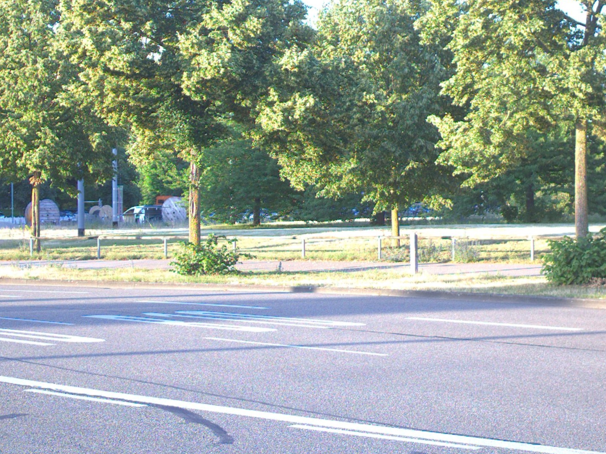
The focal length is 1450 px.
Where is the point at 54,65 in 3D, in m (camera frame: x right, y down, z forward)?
(-7.42, -4.79, 43.11)

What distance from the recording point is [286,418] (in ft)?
35.1

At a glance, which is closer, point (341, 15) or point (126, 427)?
point (126, 427)

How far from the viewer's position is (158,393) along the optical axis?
39.5 ft

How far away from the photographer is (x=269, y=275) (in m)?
32.7

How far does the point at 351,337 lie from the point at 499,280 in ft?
42.4

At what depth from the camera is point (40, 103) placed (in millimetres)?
43668

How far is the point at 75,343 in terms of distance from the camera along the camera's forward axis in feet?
55.1

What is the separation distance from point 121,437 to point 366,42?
2994 centimetres

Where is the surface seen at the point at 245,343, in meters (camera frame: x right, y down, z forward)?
(-0.66, 1.35, 16.84)

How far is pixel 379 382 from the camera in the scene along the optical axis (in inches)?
510

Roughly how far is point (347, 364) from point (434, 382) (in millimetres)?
1663

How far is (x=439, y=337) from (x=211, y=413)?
755 centimetres

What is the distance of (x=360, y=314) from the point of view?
22.2 m

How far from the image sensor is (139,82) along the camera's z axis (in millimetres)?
32895

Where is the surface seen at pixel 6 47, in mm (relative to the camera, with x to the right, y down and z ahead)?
(-9190, -5539, 44808)

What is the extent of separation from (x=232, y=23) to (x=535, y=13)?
828cm

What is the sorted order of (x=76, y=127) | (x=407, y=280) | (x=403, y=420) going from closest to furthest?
(x=403, y=420), (x=407, y=280), (x=76, y=127)

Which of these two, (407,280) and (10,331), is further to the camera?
(407,280)

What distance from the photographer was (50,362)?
571 inches

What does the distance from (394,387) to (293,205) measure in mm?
65723

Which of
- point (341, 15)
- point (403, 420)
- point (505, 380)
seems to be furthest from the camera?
point (341, 15)

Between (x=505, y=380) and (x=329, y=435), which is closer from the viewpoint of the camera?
(x=329, y=435)
